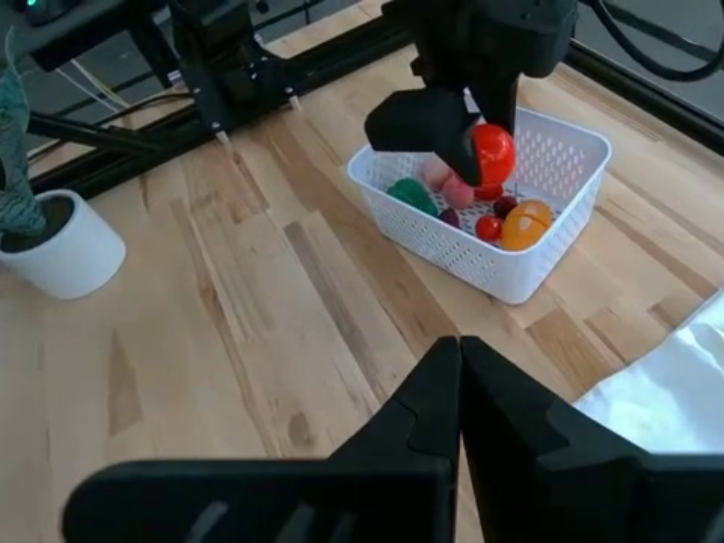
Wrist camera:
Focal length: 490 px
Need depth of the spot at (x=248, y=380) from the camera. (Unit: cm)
Approximately 44.0 centimeters
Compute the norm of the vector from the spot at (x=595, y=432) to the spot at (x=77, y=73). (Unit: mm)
Approximately 3200 millimeters
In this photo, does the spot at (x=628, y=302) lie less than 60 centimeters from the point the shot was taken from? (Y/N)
Y
